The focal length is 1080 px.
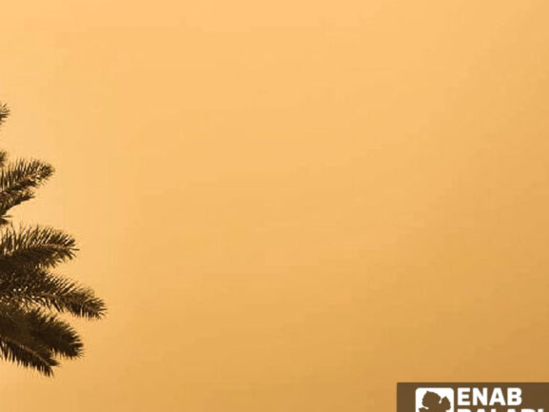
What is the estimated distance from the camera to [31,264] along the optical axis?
56.1 ft

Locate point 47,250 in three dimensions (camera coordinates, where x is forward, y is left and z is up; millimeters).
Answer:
(16945, 3625, -711)

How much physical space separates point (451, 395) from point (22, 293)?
3776cm

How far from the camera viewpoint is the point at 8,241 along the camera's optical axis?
55.3ft

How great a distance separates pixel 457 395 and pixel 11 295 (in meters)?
36.8

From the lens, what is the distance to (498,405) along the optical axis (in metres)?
58.9

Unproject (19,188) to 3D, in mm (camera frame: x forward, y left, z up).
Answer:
(16881, 4051, 276)

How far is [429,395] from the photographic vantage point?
52509 mm

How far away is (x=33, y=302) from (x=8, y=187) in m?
1.92

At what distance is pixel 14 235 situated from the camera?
1689 cm

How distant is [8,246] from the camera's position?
1684 cm

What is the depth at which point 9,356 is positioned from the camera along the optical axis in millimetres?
17714

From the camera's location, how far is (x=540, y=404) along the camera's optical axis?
7873cm

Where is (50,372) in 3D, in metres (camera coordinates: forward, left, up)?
(18.34, 3.87, -2.88)

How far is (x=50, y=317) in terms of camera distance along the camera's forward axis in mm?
17735
